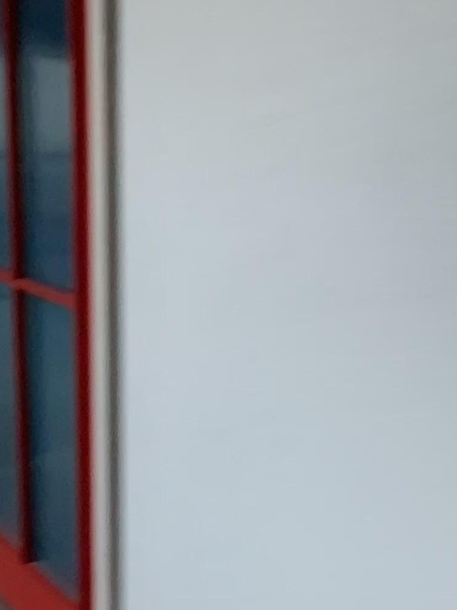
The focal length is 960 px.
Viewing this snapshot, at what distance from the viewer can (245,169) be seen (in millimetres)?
1744

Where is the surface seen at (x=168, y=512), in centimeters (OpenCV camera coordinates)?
(-13, 46, 211)

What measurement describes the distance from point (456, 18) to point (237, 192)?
0.57 metres

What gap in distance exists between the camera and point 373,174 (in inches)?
58.1

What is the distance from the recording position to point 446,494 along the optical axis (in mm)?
1417

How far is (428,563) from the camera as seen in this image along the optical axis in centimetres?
146

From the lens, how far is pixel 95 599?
2310mm

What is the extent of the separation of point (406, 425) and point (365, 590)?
12.3 inches

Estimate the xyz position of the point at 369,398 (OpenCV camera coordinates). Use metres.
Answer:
(0.22, 0.15, 1.54)

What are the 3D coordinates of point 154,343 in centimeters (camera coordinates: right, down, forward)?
(-16, 8, 207)

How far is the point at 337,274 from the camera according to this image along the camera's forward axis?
1571 mm

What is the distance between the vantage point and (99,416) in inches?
87.4

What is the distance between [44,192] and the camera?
278cm

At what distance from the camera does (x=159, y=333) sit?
205 centimetres
